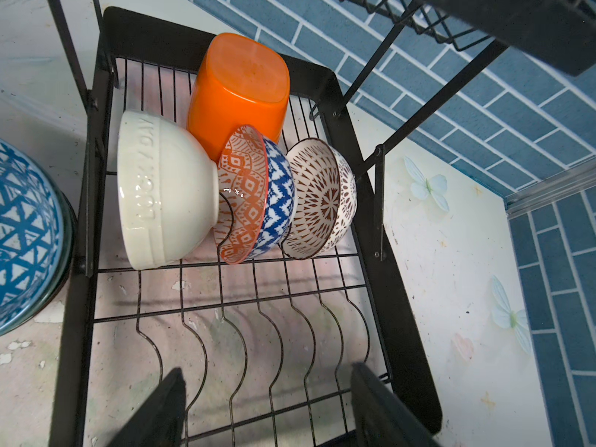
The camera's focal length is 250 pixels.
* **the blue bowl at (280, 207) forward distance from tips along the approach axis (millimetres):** 119
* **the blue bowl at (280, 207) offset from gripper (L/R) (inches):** right by 0.5
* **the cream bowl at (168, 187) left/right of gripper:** left
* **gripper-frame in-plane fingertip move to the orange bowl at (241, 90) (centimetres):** left by 1.9 and up by 9.3
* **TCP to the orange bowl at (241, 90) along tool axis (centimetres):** 19.6
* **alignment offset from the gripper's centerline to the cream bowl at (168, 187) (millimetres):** left by 59 and up by 41
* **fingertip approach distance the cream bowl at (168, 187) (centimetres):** 9.2
